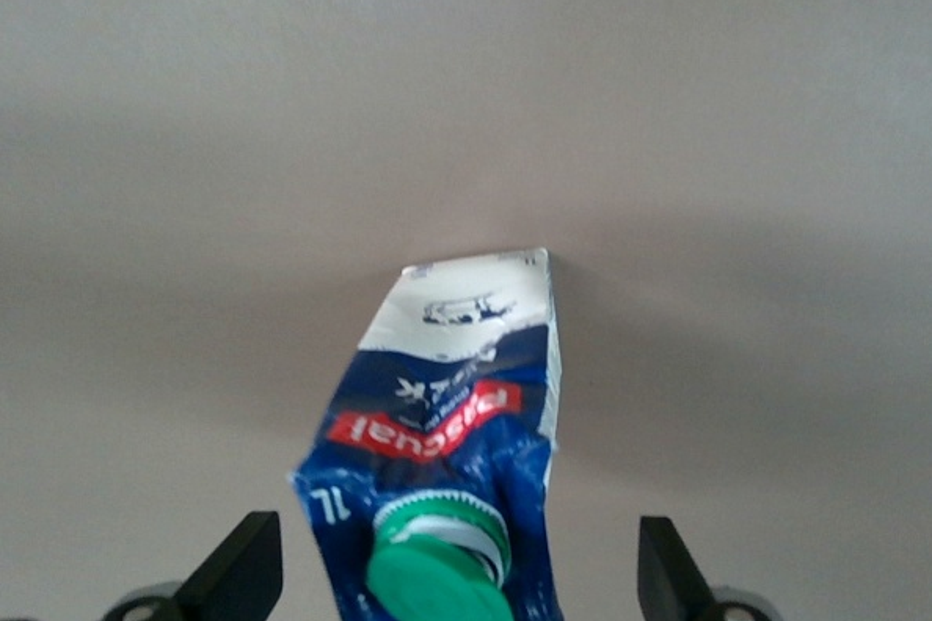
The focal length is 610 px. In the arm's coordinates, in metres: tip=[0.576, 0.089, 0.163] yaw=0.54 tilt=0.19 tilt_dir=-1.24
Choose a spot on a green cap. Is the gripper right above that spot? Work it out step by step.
Green cap: pixel (444, 574)
Spot straight below the gripper: (466, 530)
Gap right in the picture: about -0.001 m
Gap up in the picture: about 0.014 m, ignoring height (the point only appears below the landing spot because of the viewpoint)
Picture right, in the arm's axes = (cos(yaw), sin(yaw)) = (cos(0.54), sin(0.54)) = (0.858, 0.514)
Picture up, in the arm's axes = (-sin(yaw), cos(yaw)) = (-0.514, 0.858)
Move = gap right * picture right + gap up * picture up = -0.001 * (0.858, 0.514) + 0.014 * (-0.514, 0.858) = (-0.008, 0.011) m
Target = tip + move = (0.576, 0.089) + (-0.008, 0.011) = (0.568, 0.100) m
Length of the move = sqrt((-0.008)^2 + 0.011^2) = 0.014 m
Lined up (within 0.02 m)? 0.014 < 0.02, so yes
